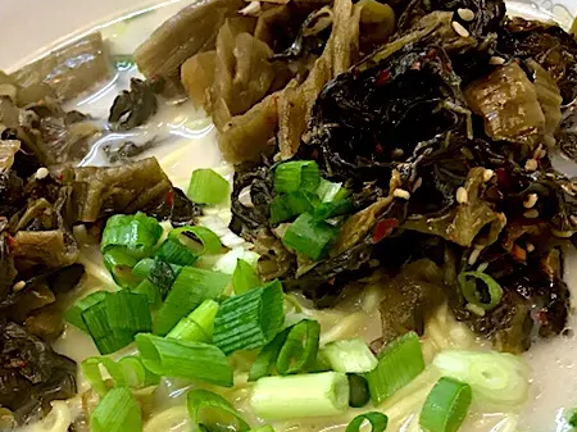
Camera-to-chopped green onion seen at column 183, row 360 range, in inches?
Answer: That's 14.3 in.
I'm about to grab the chopped green onion seen at column 183, row 360. How wide is it, in inches?
Answer: It's about 0.3 in across.
How far does the chopped green onion seen at column 183, row 360 extend at its longest, in inches?
Answer: About 0.9 in, I think.
